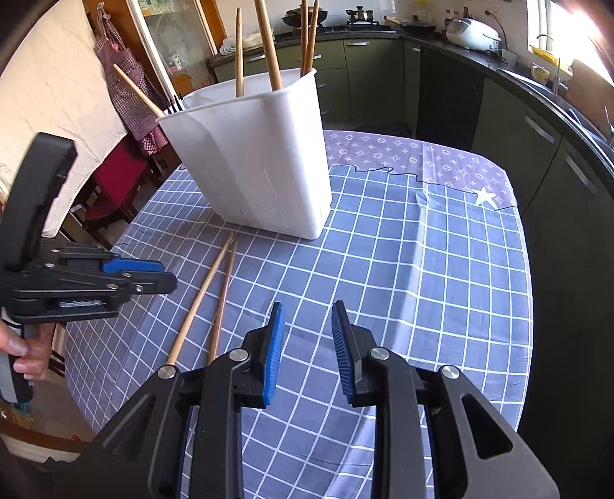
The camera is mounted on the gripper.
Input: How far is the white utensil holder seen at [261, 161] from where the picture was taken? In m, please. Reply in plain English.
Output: From the viewpoint of this photo, the white utensil holder seen at [261, 161] is 0.167 m away.
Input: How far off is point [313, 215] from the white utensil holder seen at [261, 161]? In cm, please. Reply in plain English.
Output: Going straight from the white utensil holder seen at [261, 161] to point [313, 215] covers 7.0 cm.
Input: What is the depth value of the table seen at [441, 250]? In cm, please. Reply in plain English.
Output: The z-distance from the camera to the table seen at [441, 250] is 21.1 cm.
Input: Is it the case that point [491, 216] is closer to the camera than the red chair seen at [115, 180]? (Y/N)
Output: Y.
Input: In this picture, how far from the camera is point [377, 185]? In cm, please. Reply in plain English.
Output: The range from the camera to point [377, 185] is 27.2 cm.
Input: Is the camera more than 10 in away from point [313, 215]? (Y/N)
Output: N.
